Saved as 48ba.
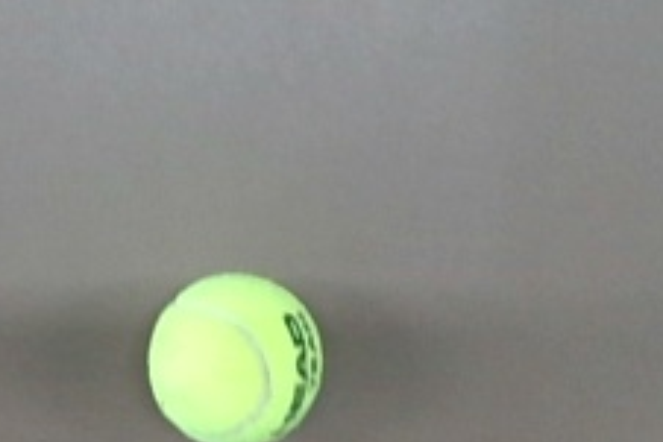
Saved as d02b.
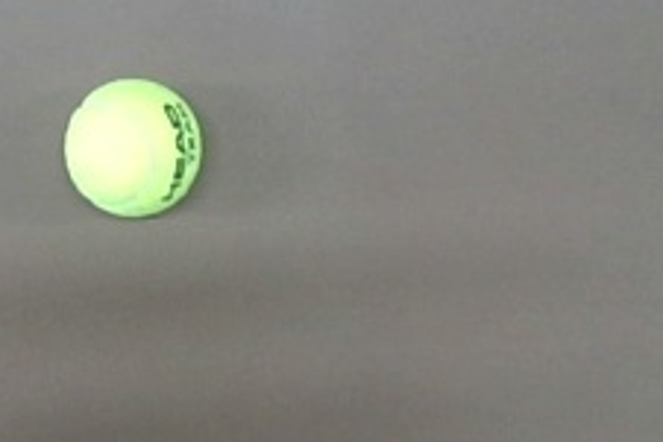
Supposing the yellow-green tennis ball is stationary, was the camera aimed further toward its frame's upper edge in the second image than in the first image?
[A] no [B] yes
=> [A]
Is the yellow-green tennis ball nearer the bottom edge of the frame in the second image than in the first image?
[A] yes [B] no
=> [B]
